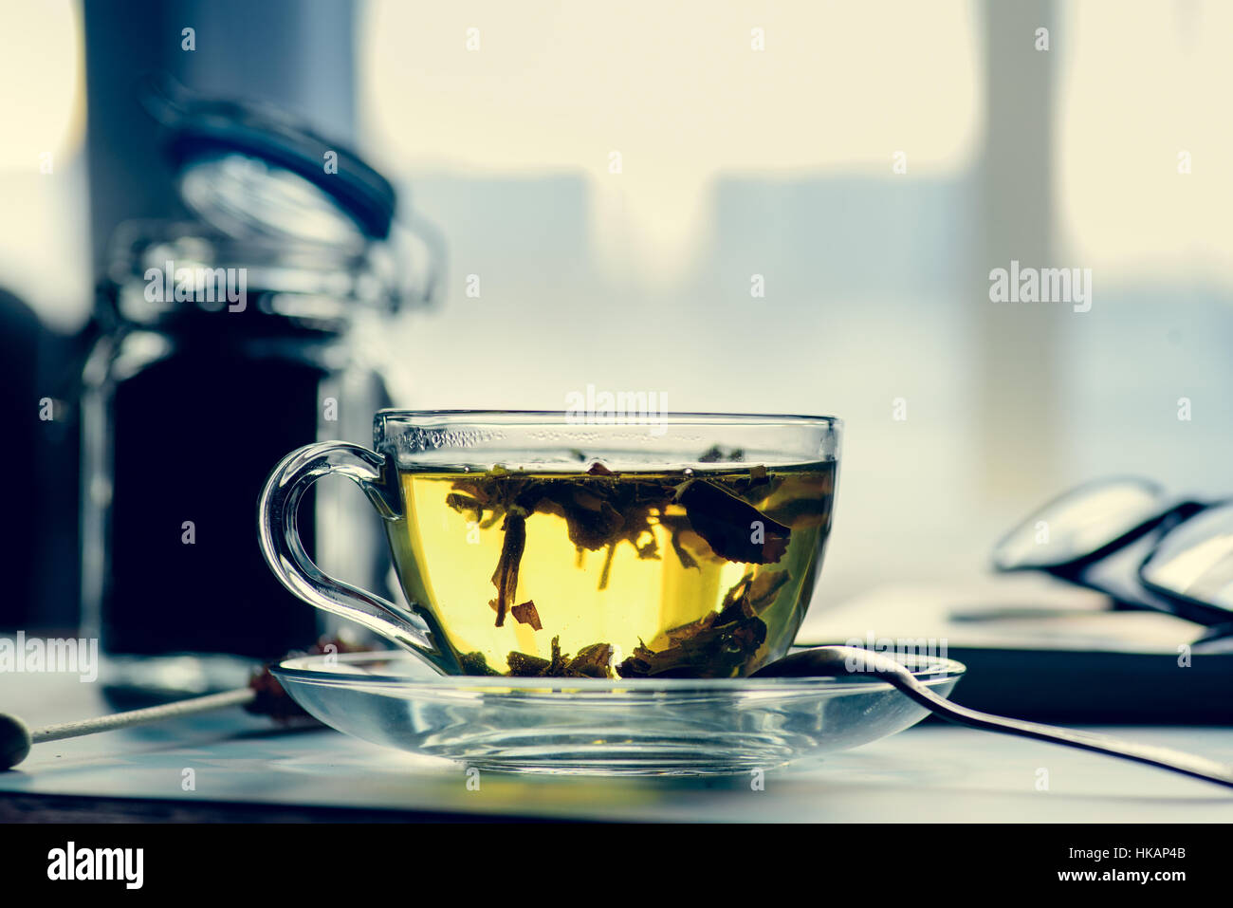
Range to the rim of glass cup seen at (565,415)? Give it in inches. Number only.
14.6
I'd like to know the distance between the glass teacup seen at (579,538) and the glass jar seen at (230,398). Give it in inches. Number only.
7.0
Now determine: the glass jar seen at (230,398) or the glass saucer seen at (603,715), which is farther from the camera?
glass jar
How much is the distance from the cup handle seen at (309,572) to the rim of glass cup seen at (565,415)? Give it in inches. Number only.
2.6
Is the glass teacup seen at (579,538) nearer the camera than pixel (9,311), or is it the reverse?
glass teacup seen at (579,538)
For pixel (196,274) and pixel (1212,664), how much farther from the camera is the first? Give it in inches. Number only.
3.7
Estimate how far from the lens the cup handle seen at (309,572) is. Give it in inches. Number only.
15.1
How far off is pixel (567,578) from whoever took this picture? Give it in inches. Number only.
14.6
